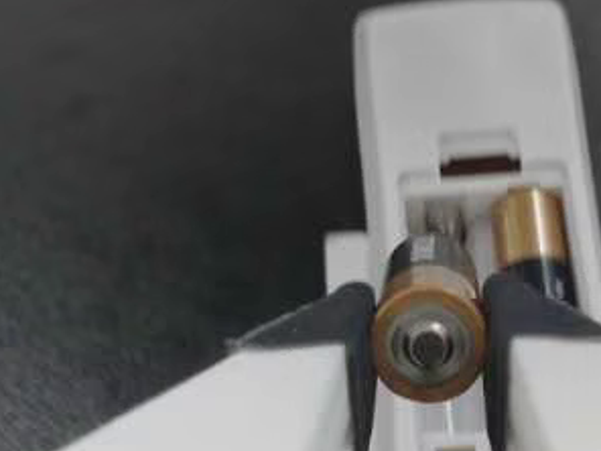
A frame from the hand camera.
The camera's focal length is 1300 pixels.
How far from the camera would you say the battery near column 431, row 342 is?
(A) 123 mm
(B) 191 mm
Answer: (A)
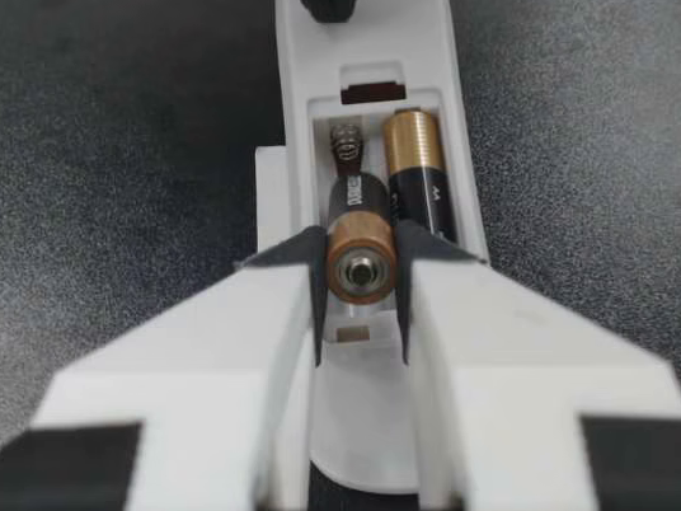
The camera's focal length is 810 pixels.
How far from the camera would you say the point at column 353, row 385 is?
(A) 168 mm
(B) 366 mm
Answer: (A)
